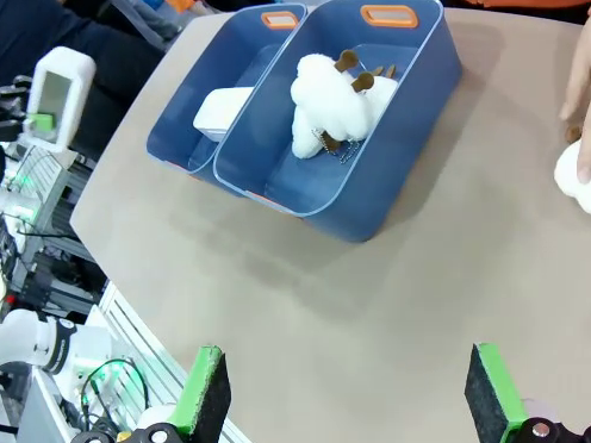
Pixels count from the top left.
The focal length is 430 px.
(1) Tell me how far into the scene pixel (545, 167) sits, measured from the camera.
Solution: Pixel (545, 167) sits 0.363 m from the camera.
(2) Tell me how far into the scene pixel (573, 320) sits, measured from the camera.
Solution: The depth of pixel (573, 320) is 0.298 m.
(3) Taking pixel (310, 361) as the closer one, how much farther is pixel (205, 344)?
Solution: Taking pixel (310, 361) as the reference, pixel (205, 344) is farther away by 0.099 m.
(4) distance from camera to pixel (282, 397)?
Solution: The distance from the camera to pixel (282, 397) is 0.435 m.
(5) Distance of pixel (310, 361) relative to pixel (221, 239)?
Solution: The 3D distance between pixel (221, 239) and pixel (310, 361) comes to 0.230 m.
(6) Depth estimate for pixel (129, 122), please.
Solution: Pixel (129, 122) is at a depth of 0.968 m.
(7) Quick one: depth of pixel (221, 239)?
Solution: Pixel (221, 239) has a depth from the camera of 0.591 m.
